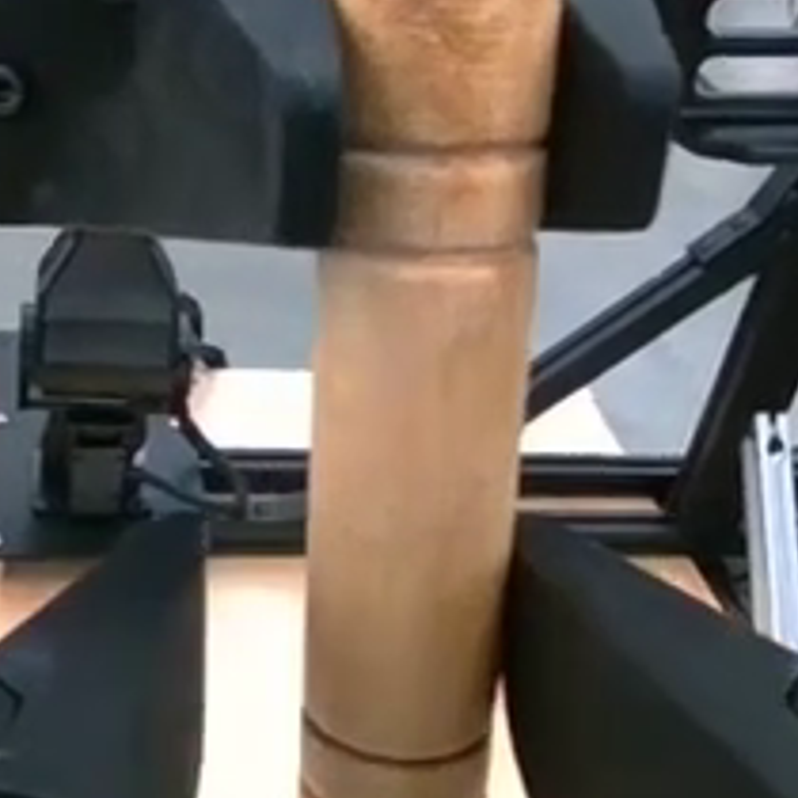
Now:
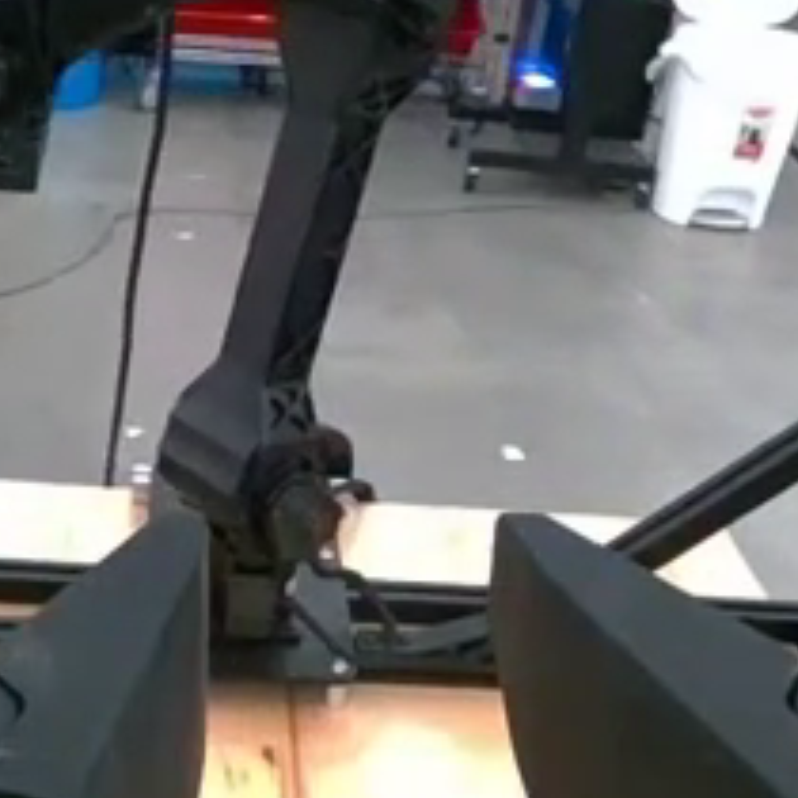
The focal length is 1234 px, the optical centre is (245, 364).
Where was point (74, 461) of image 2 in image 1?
out of view
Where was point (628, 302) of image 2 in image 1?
hidden
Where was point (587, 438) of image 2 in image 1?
hidden
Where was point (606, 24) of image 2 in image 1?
out of view
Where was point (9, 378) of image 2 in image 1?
out of view
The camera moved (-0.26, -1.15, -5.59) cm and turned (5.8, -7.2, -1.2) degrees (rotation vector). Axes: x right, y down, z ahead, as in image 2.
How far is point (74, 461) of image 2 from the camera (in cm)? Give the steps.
In image 1: out of view, so can't triangulate
Depth ≈ 244.9 cm
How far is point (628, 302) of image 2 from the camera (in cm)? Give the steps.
In image 1: hidden, so can't triangulate
Depth ≈ 335.3 cm
